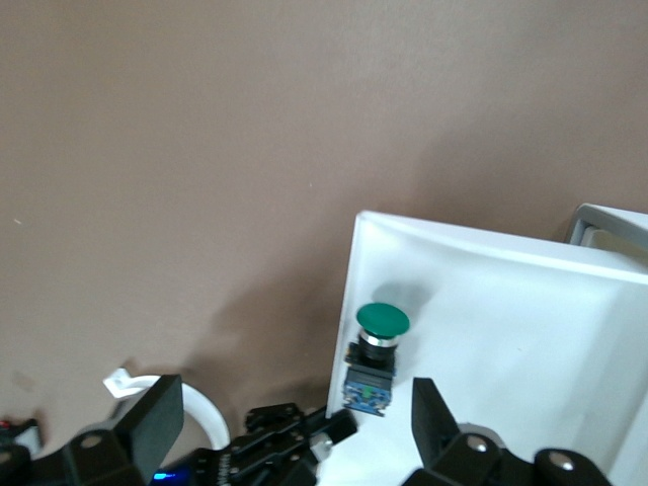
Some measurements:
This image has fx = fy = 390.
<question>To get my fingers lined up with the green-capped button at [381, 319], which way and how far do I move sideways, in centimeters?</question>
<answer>5.1 centimeters to the right</answer>
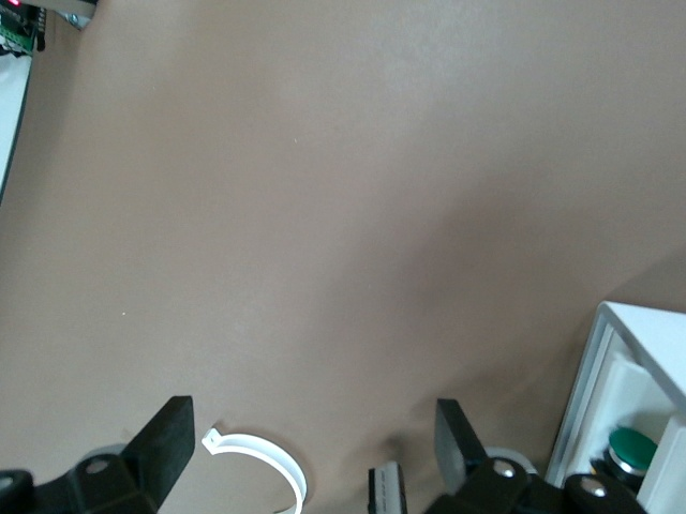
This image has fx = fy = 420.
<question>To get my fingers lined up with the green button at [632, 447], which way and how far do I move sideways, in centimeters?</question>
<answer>28.9 centimeters to the right</answer>
